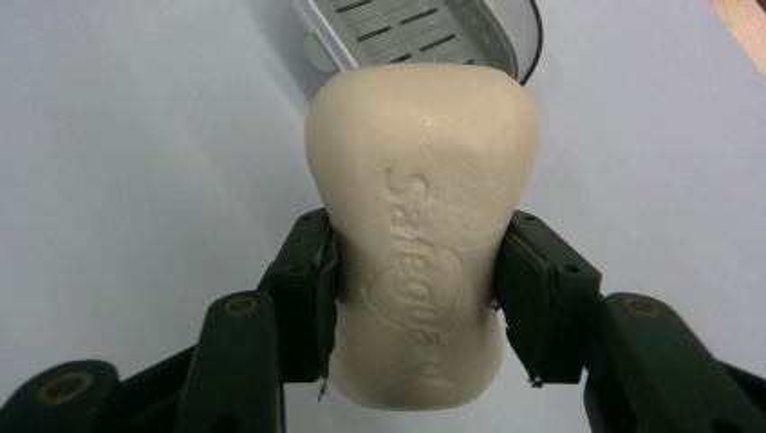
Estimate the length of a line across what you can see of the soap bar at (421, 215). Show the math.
Real span: about 8.0 cm
Edge pixels: (421, 64), (421, 408)
Span in the image = 408 - 64 = 344 px
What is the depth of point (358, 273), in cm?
8.7
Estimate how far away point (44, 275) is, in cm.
18.6
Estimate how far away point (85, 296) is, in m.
0.187
